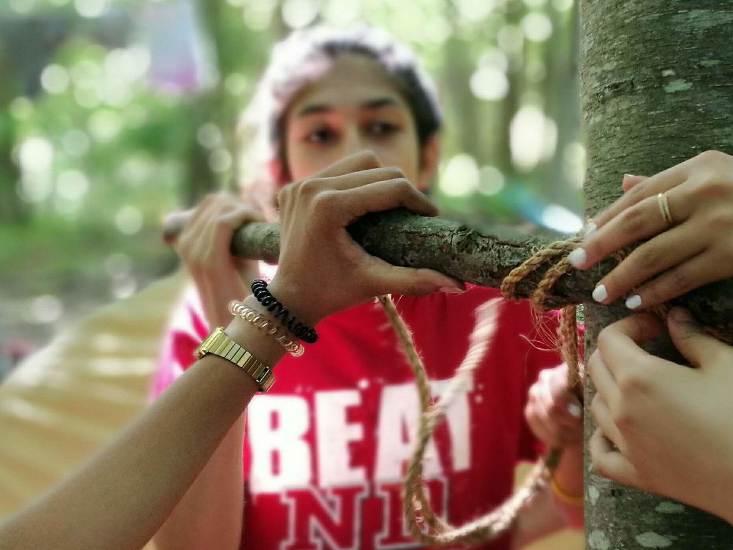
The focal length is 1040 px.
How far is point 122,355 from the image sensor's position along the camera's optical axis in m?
4.22

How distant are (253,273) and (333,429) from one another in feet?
1.33

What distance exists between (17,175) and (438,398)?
2181 centimetres

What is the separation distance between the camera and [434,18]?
22720mm

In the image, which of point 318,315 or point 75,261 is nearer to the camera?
point 318,315

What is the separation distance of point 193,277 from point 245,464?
487mm

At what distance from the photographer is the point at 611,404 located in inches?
39.6

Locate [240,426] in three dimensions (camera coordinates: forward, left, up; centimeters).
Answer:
(180, 21, -25)

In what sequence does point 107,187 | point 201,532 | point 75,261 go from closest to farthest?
point 201,532
point 75,261
point 107,187

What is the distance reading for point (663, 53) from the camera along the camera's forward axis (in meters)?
1.12

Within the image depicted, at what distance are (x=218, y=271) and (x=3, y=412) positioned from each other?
2740 millimetres

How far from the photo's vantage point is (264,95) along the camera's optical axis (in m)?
2.58

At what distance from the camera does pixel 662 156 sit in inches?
44.1

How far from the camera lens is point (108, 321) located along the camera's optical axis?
438 cm

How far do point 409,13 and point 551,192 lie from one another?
8.98m

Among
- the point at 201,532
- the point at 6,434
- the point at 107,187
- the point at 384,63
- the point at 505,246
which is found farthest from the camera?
the point at 107,187

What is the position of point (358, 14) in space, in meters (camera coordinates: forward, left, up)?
(22.66, 0.14, 5.65)

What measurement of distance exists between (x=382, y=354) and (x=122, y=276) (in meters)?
16.2

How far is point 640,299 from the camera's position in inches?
40.4

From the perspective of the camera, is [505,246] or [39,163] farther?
[39,163]

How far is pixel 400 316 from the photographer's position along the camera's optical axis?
1677 mm

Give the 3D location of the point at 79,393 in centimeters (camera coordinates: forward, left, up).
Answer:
(413, 107, -45)

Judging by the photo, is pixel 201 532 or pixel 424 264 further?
pixel 201 532
